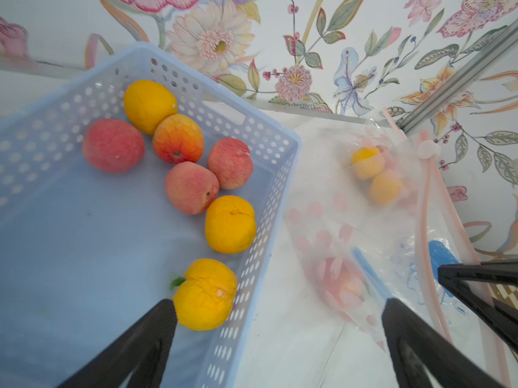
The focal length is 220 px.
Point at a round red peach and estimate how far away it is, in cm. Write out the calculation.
Pixel: (113, 144)
Opposite edges: (98, 168), (128, 123)
Apparent size = sqrt((128 - 98)^2 + (168 - 123)^2) = 54 px
Physical size ≈ 5.7 cm
Depth = focal length * physical size / apparent size = 220 * 5.7 / 54 = 23.2 cm
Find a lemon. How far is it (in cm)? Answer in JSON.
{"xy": [150, 102], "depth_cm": 27.2}
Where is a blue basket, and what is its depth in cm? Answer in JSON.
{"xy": [83, 240], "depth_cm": 22.5}
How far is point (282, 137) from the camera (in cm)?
32.8
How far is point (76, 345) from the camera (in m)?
0.191
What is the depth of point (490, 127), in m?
0.577
